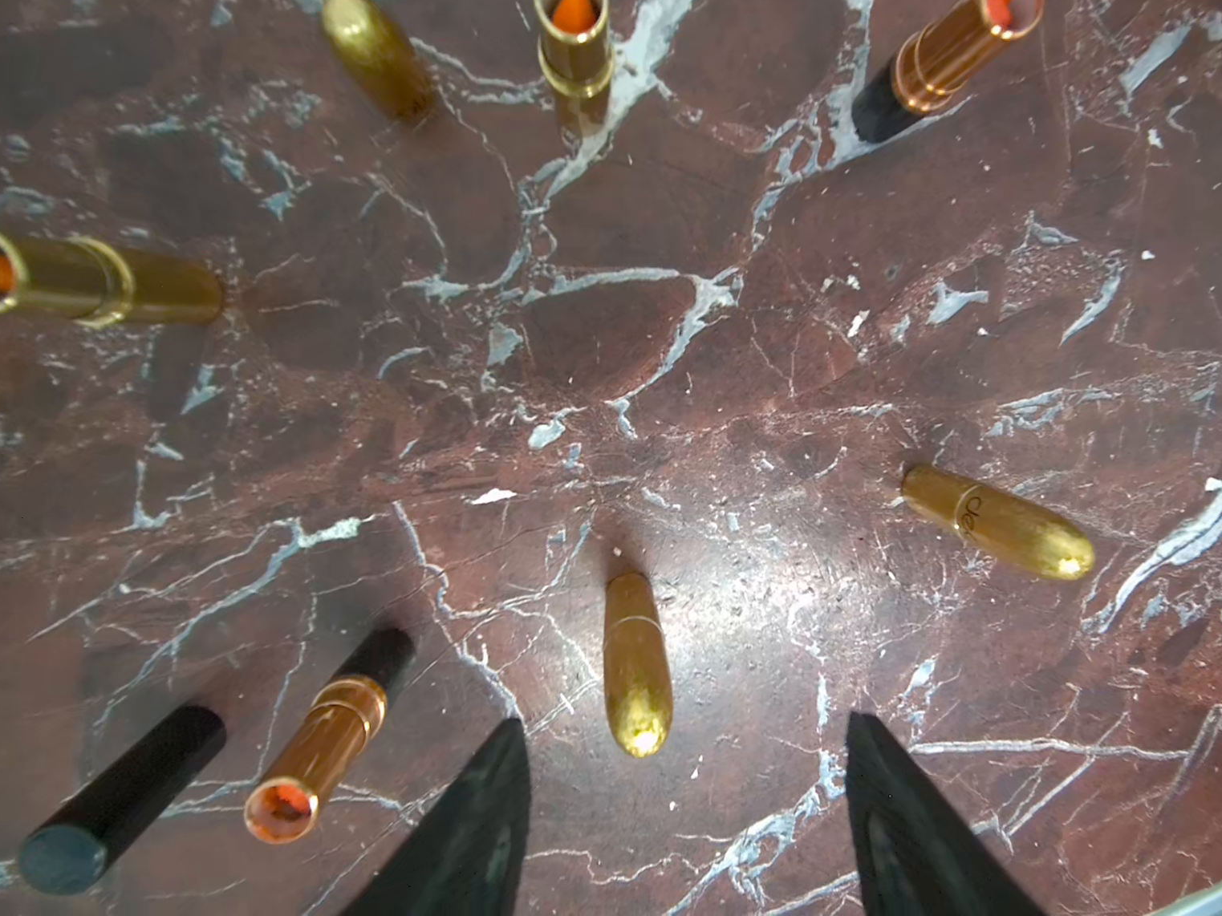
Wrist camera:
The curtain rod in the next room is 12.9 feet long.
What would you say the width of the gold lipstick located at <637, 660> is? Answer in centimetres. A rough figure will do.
2 centimetres
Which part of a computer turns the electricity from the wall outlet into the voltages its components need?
The power supply unit.
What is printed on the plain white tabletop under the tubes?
The surface isn't white; it's reddish-brown with pale veins.
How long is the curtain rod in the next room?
The curtain rod is 12.9 feet long.
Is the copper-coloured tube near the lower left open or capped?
It is open, with its reddish-orange contents showing at the end.
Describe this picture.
Several gold, copper-coloured and black lipstick tubes and caps stand spread out on a reddish-brown marbled surface, with two dark gripper fingers at the bottom edge.
